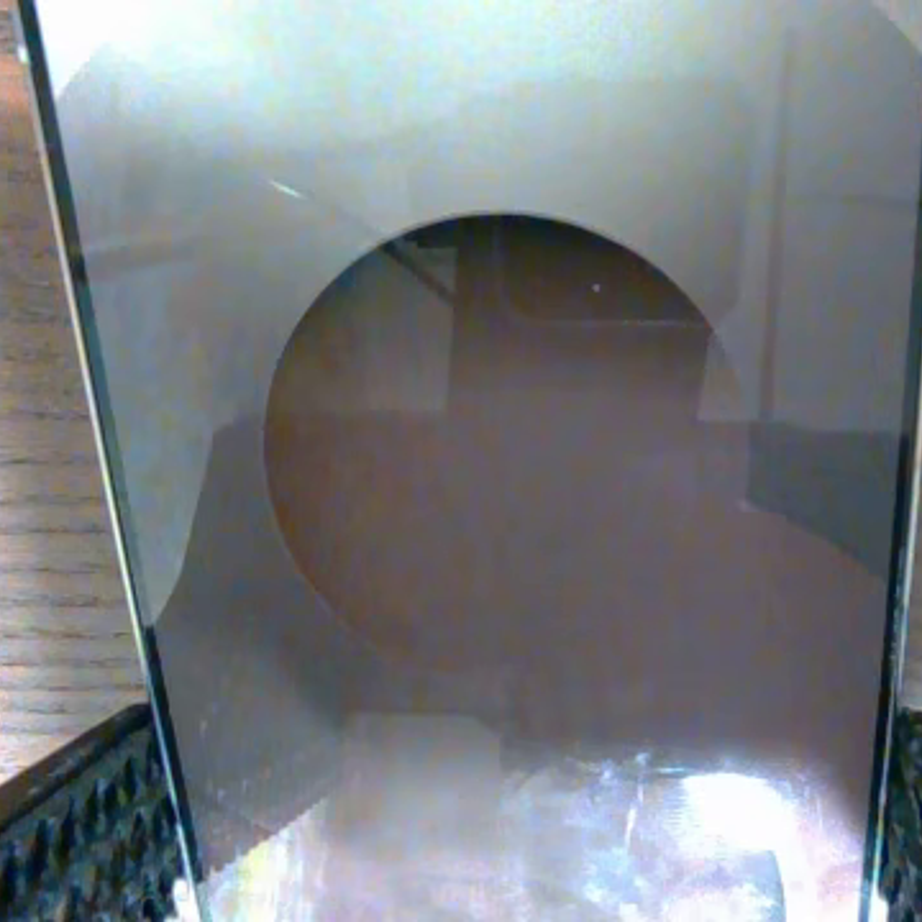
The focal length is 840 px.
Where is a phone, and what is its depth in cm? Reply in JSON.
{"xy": [498, 247], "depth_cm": 7.4}
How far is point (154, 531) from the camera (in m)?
0.082
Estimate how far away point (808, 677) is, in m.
0.088
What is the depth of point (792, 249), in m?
0.074
